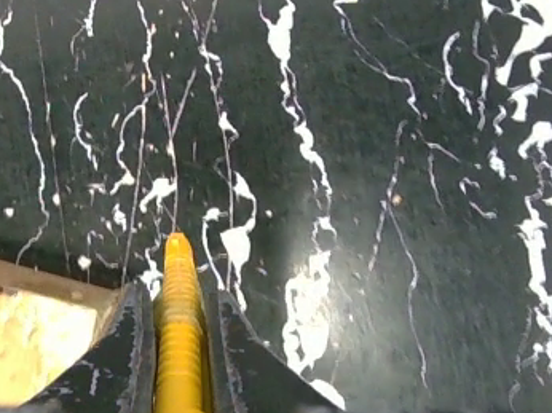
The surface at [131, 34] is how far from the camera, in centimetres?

32.2 cm.

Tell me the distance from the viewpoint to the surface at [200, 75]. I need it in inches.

12.7 in.

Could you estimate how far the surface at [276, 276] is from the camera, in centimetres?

31.9 cm.

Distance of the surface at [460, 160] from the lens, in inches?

12.7 in.

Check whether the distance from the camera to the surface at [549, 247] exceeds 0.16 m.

Yes.

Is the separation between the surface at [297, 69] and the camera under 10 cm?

No.

